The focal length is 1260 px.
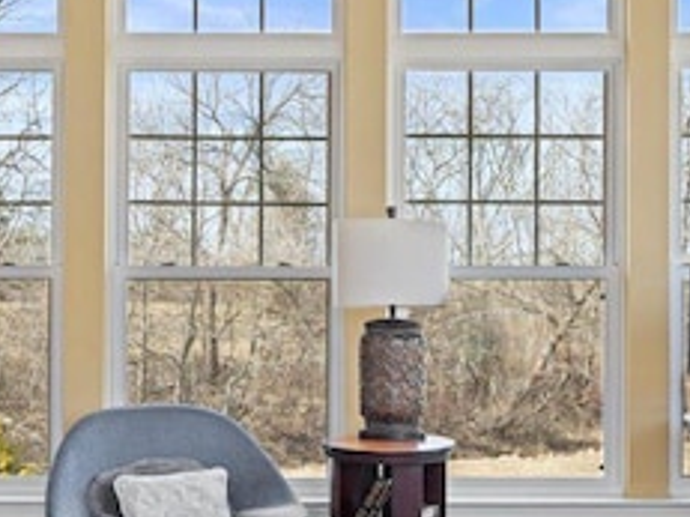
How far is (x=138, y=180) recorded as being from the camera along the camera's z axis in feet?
16.6

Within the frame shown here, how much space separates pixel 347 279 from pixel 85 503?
1.21 metres

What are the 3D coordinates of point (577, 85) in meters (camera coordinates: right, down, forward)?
(0.93, -0.68, 5.06)

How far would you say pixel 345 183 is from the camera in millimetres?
4959

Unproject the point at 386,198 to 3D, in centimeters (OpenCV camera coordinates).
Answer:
(16, -23, 494)

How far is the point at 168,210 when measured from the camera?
5051mm

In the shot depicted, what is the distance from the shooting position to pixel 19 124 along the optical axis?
5059 millimetres

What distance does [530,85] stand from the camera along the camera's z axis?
16.6 feet

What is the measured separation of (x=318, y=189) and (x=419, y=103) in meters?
0.53

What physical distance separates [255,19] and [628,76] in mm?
1486

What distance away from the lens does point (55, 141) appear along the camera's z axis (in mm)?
5032

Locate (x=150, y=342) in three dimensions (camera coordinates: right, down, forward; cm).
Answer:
(-77, 34, 501)

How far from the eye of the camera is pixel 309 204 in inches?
199

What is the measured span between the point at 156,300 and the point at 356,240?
1.02 meters

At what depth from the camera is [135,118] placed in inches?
200

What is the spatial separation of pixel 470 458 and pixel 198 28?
2.02 m

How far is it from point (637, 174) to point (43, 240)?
236 cm

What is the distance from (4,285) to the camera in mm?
5018
